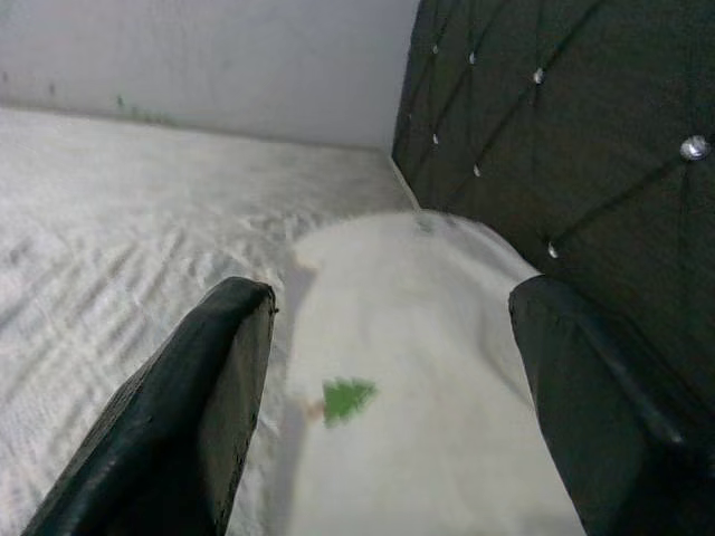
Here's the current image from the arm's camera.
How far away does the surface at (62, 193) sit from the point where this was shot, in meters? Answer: The range from the camera to the surface at (62, 193) is 0.892m.
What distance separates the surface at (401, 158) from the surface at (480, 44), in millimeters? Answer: The straight-line distance between the surface at (401, 158) and the surface at (480, 44) is 497mm.
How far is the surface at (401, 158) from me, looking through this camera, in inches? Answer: The estimated depth of the surface at (401, 158) from the camera is 51.3in.
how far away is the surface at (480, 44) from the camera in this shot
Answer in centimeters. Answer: From where the picture was taken, the surface at (480, 44) is about 82.4cm away.
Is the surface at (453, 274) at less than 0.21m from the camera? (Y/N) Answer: N
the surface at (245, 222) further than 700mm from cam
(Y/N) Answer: Y
